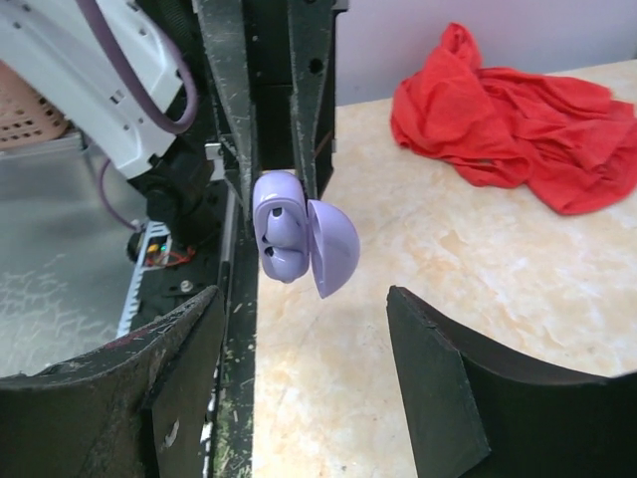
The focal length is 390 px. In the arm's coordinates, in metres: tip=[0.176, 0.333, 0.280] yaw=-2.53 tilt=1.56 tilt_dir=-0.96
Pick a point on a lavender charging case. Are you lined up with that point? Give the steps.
Lavender charging case: at (297, 234)
Spot straight below the gripper: (344, 449)
Offset right in the picture ~ -0.002 m
Offset up in the picture ~ 0.015 m
Picture right, in the arm's axes = (cos(yaw), sin(yaw)) = (cos(-2.53), sin(-2.53)) = (-0.819, -0.574)
Picture up, in the arm's axes = (-sin(yaw), cos(yaw)) = (0.574, -0.819)
Move = offset right * picture right + offset up * picture up = -0.002 * (-0.819, -0.574) + 0.015 * (0.574, -0.819) = (0.010, -0.011) m
New position = tip + move = (0.176, 0.333) + (0.010, -0.011) = (0.186, 0.322) m
Length of the move = sqrt(0.010**2 + (-0.011)**2) = 0.015 m
Lined up (within 0.02 m)? 0.015 < 0.02, so yes
